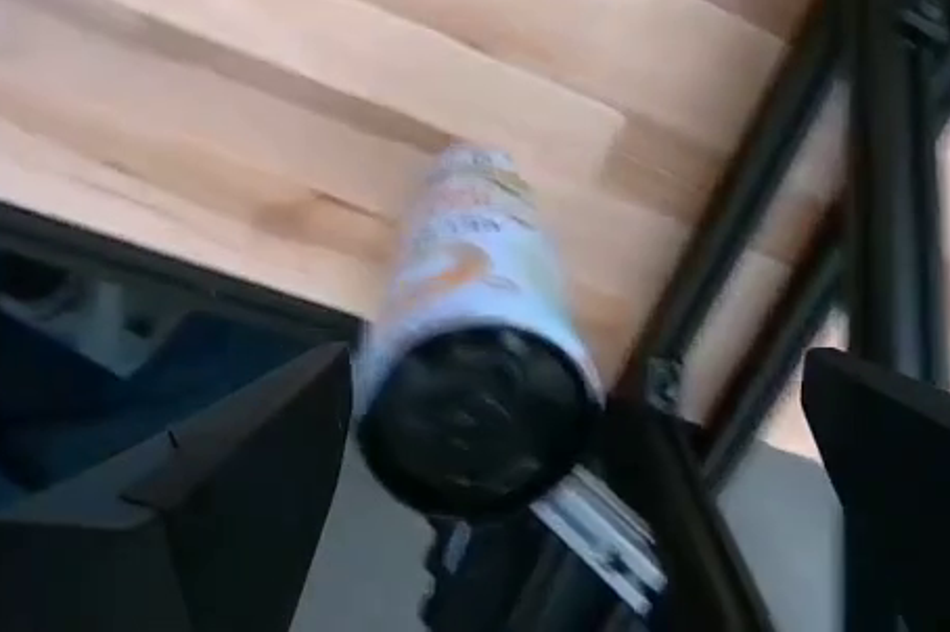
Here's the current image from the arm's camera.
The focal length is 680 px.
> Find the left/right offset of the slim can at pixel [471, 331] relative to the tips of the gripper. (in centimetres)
2.2 cm to the left.
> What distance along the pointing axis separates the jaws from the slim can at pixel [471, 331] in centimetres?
Approx. 3.3 cm.
